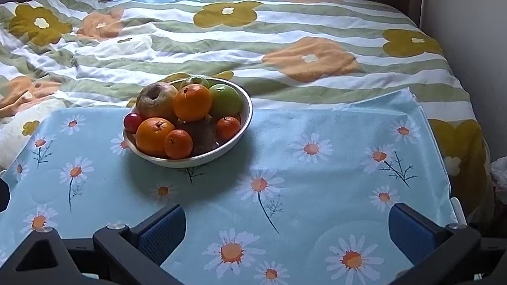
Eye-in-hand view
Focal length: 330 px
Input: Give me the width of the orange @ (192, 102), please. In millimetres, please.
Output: 51 millimetres
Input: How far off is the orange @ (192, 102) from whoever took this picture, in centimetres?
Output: 44.1 centimetres
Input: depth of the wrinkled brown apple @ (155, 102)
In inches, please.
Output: 18.0 inches
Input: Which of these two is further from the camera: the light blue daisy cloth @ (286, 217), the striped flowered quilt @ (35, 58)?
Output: the striped flowered quilt
